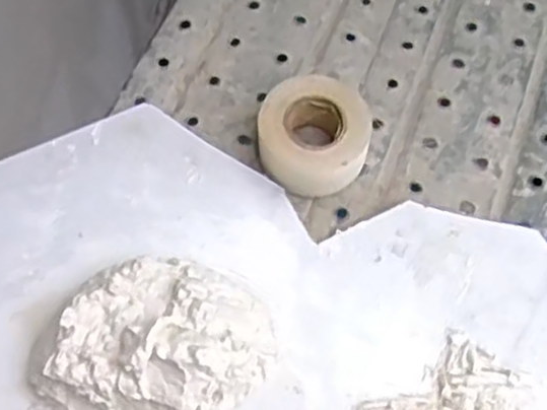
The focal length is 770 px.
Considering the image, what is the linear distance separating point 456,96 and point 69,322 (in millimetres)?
446

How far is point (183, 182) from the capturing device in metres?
0.713

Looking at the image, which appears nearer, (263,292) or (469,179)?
(263,292)

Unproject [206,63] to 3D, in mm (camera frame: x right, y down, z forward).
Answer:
(-70, -148, 806)

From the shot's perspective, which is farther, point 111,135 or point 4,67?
point 4,67

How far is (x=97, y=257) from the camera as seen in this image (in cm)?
67.7

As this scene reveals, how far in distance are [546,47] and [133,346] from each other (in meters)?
0.554

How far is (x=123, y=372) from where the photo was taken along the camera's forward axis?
570 mm

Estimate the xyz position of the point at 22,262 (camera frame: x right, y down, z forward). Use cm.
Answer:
(-21.6, 4.9, 67.1)

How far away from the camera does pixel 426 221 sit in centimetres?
70.8

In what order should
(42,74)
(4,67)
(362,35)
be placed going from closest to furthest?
(362,35) < (4,67) < (42,74)

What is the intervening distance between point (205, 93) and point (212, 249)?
0.185m

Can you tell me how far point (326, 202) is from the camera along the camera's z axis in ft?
2.383

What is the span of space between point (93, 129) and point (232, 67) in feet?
0.526

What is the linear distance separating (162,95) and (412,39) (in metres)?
0.275

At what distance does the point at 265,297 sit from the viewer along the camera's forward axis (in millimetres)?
661

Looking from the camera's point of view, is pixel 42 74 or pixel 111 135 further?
pixel 42 74

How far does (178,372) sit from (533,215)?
0.376 m

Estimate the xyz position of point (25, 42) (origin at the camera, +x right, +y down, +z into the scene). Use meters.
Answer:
(-0.644, -0.424, 2.025)

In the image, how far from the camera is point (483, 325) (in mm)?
657

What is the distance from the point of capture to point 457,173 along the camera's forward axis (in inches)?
29.62

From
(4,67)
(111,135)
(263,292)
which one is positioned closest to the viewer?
(263,292)

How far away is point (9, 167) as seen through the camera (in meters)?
0.709
